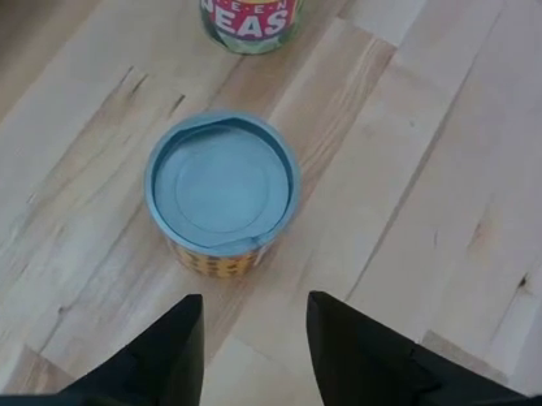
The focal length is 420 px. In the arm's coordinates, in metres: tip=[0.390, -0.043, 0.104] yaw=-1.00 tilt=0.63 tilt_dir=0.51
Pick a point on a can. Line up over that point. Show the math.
Can: at (221, 173)
Going straight down, the gripper lands at: (227, 336)
Gap right in the picture: about -0.005 m
Gap up in the picture: about 0.066 m
Picture right, in the arm's axes = (cos(yaw), sin(yaw)) = (cos(-1.00), sin(-1.00)) = (0.540, -0.841)
Picture up, in the arm's axes = (-sin(yaw), cos(yaw)) = (0.841, 0.540)
Move = gap right * picture right + gap up * picture up = -0.005 * (0.540, -0.841) + 0.066 * (0.841, 0.540) = (0.053, 0.040) m
Goal = tip + move = (0.390, -0.043) + (0.053, 0.040) = (0.443, -0.003) m
Distance to move = sqrt(0.053^2 + 0.040^2) = 0.066 m
Lined up already (within 0.02 m)? 0.066 >= 0.02, so no
